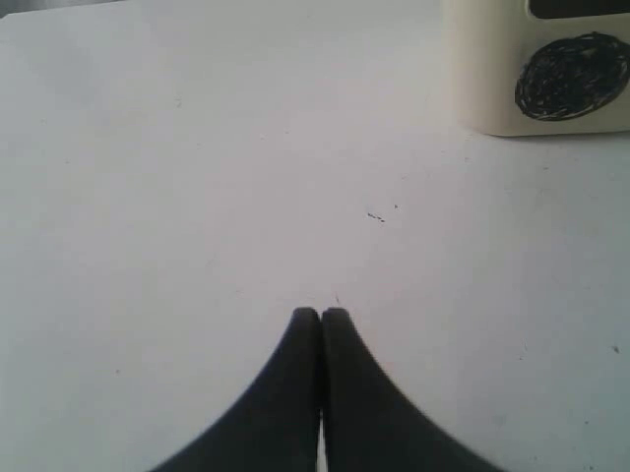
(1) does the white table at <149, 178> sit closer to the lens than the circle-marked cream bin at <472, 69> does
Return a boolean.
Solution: false
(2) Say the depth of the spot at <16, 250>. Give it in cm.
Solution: 24.5
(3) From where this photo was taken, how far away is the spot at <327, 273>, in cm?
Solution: 20.5
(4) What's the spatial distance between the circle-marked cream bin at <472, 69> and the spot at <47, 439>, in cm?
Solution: 22.6
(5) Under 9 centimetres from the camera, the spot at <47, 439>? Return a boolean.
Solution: false
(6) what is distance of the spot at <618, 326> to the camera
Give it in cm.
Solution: 17.0
